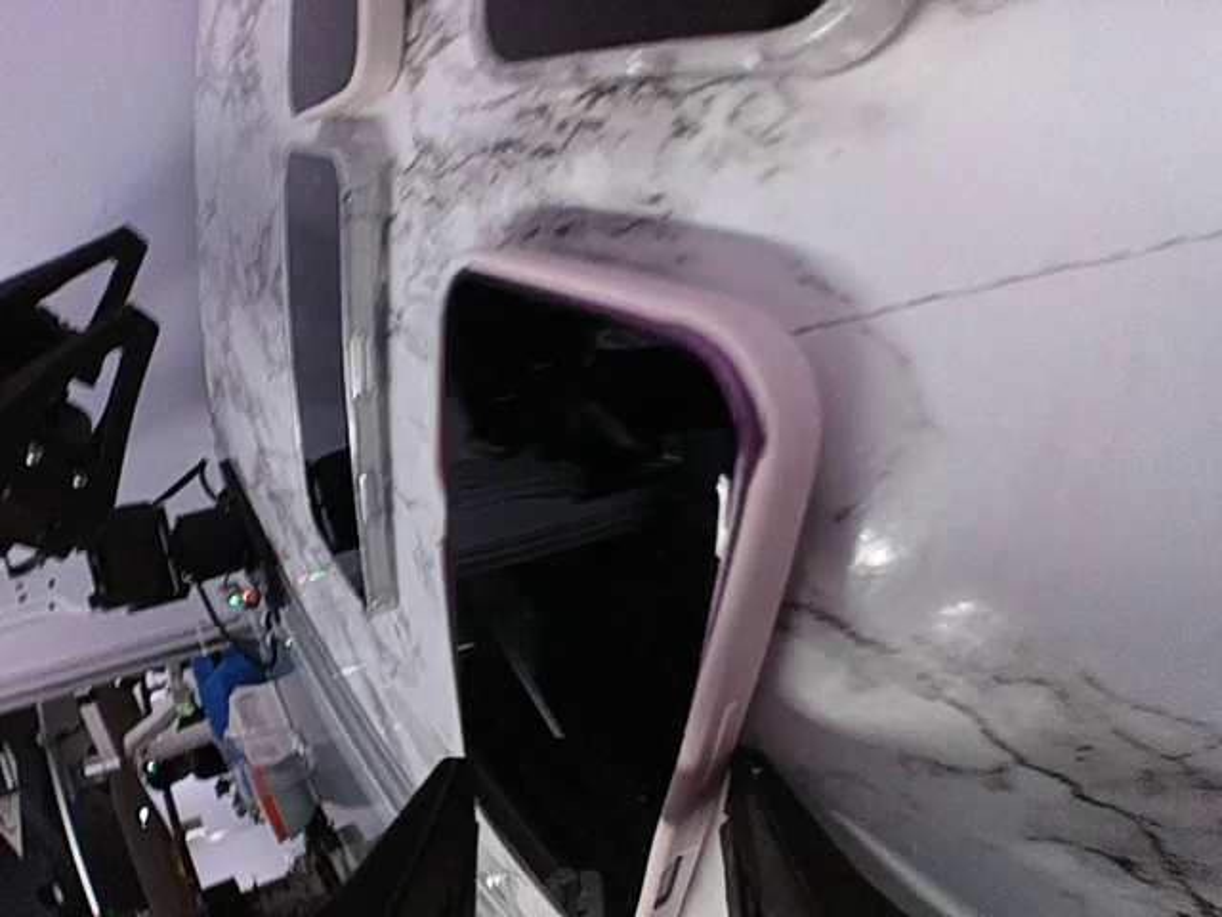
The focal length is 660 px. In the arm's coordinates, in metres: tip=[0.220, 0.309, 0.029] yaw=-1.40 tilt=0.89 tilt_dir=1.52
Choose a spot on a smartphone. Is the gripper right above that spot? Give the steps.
Smartphone: at (631, 415)
Going straight down, the gripper lands at: (623, 775)
Offset right in the image ≈ 0.000 m
Offset up in the image ≈ 0.058 m
Image right, in the arm's axes = (cos(yaw), sin(yaw)) = (cos(-1.40), sin(-1.40)) = (0.170, -0.985)
Image up, in the arm's axes = (-sin(yaw), cos(yaw)) = (0.985, 0.170)
Move = offset right · image right + offset up · image up = 0.000 · (0.170, -0.985) + 0.058 · (0.985, 0.170) = (0.057, 0.010) m
Target = tip + move = (0.220, 0.309) + (0.057, 0.010) = (0.277, 0.319) m
Distance to move = √(0.057² + 0.010²) = 0.058 m
Lined up (within 0.02 m)? 0.058 ≥ 0.02, so no
